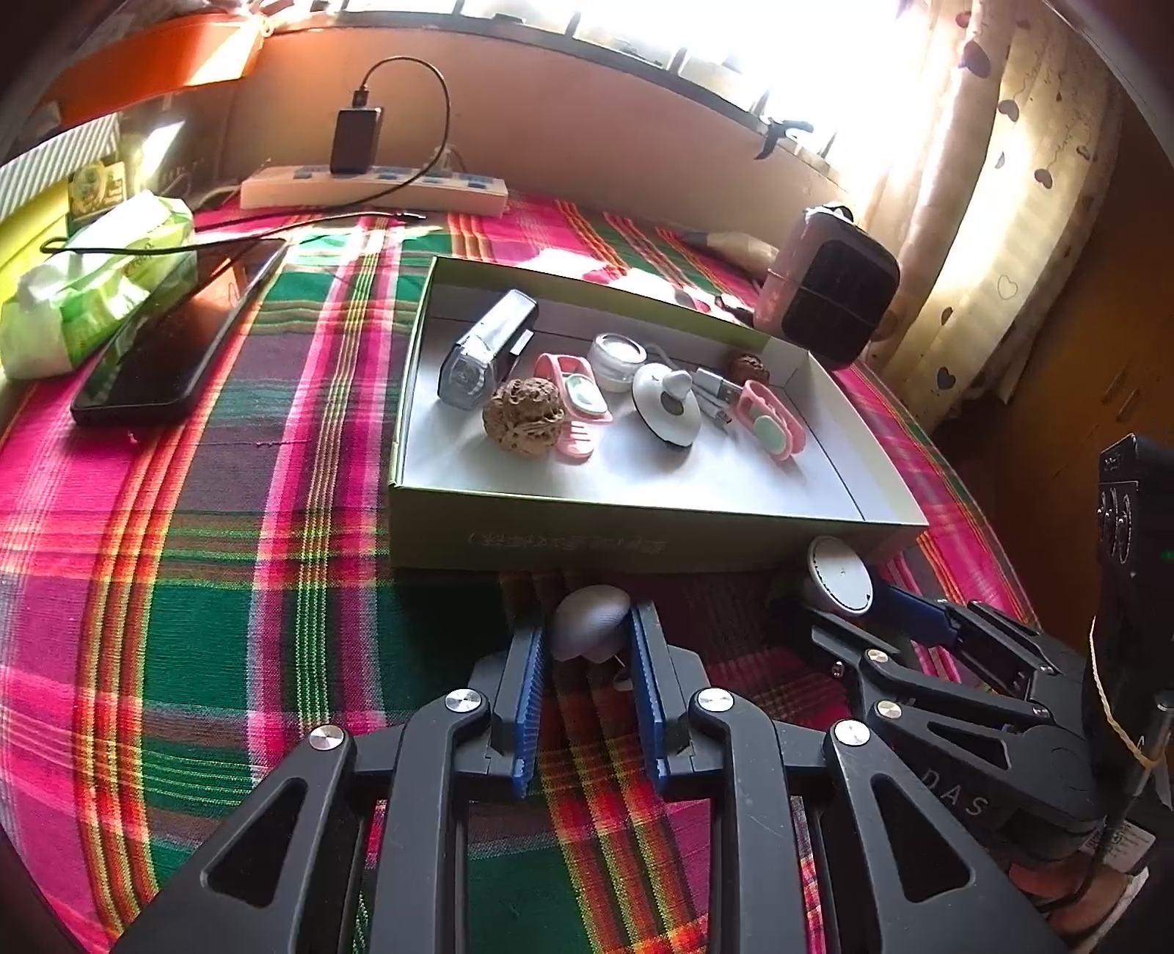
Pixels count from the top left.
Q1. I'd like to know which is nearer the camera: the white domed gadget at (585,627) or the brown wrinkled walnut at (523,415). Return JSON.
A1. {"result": "white domed gadget"}

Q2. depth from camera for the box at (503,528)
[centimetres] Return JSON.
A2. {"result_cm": 11.4}

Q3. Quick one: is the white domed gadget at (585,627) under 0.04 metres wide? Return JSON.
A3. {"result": true}

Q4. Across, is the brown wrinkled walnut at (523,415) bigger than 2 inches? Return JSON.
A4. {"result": false}

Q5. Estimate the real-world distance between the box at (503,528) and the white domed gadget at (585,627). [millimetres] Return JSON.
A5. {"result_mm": 33}

